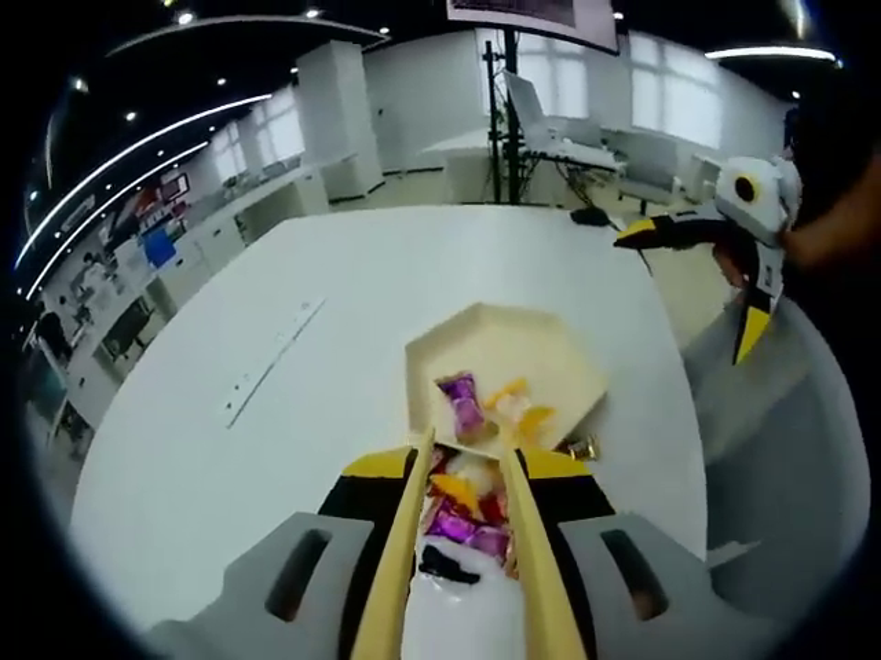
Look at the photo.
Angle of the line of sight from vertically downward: 48 deg
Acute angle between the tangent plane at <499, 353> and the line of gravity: 89 deg
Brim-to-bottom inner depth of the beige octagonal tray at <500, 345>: 0.026 metres
